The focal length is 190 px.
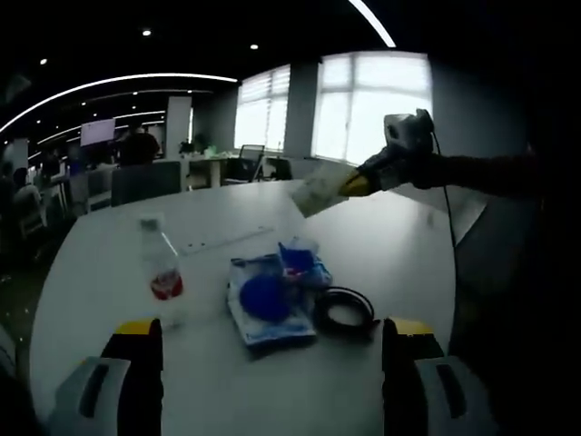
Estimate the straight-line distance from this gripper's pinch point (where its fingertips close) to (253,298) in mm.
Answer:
210

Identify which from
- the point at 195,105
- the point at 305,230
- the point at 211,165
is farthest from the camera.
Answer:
the point at 195,105

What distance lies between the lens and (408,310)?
0.984 feet

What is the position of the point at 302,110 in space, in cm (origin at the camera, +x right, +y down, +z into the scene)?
(32.3, -187.7, 262.8)

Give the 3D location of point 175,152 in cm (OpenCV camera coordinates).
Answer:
(-283.1, -205.3, 428.8)

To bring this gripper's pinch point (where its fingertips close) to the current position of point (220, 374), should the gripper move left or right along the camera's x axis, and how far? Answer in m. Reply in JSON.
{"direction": "left", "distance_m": 0.081}

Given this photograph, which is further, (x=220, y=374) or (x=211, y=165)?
(x=211, y=165)

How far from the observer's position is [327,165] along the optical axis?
0.965 feet

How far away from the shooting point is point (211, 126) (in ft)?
14.800

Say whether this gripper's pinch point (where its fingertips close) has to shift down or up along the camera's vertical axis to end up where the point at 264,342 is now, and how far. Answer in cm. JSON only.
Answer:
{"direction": "down", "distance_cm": 10.6}

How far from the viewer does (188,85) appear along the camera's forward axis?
11.533 feet

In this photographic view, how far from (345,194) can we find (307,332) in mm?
218

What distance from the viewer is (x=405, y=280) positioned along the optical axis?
0.382 m

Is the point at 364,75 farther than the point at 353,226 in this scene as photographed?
Yes

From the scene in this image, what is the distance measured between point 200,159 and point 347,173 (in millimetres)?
3129

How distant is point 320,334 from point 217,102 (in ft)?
18.235

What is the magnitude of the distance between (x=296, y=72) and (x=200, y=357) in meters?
3.625

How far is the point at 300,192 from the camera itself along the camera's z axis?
1.027 ft

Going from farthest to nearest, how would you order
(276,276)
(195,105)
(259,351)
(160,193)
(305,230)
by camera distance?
(195,105) > (160,193) > (305,230) > (276,276) > (259,351)

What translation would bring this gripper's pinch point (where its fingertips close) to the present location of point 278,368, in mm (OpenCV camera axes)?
(-3, 139, 92)

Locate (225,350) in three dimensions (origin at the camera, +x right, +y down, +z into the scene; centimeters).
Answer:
(-8.3, 17.6, 23.5)

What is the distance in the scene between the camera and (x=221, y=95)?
4.001m

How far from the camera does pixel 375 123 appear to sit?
1.969 metres

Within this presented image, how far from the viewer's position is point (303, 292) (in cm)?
35.2

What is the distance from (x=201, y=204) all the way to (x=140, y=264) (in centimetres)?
42.6

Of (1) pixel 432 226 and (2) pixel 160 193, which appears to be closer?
(1) pixel 432 226

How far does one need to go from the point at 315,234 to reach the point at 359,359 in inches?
15.39
